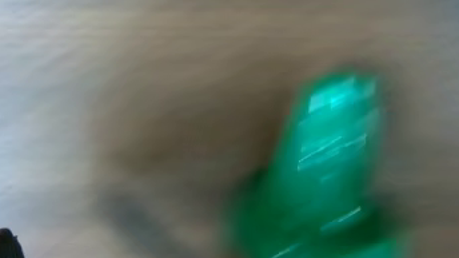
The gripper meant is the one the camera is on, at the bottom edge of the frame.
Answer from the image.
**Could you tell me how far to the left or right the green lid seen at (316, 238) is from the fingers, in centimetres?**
Right by 1.3 cm

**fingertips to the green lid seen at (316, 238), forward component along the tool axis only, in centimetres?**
1.2 cm

